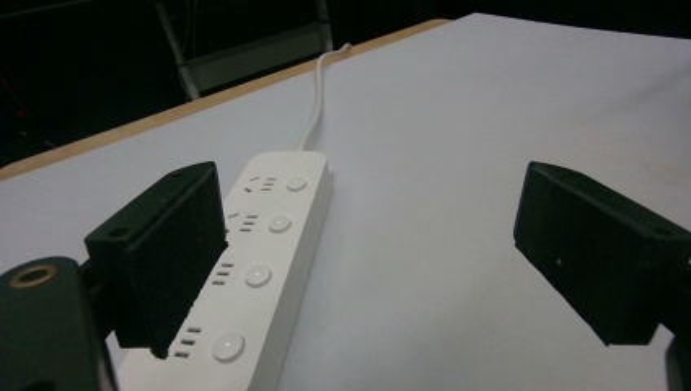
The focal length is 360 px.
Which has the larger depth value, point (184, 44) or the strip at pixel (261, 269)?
point (184, 44)
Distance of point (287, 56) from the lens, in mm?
approx. 2338 millimetres
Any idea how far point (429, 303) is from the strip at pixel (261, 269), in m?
approx. 0.101 metres
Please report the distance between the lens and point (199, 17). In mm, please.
approx. 2006 millimetres
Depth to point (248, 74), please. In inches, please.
approx. 87.0 inches
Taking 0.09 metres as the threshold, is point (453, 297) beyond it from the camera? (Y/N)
Y
